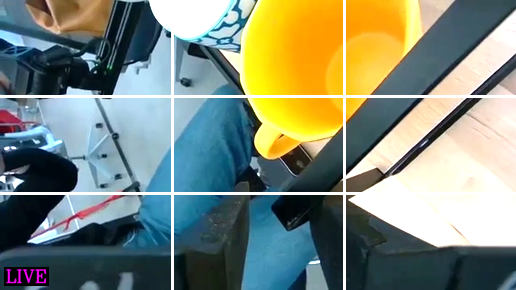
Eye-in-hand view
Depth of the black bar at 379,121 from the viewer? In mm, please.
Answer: 75 mm
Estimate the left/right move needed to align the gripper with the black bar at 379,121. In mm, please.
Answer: right: 24 mm
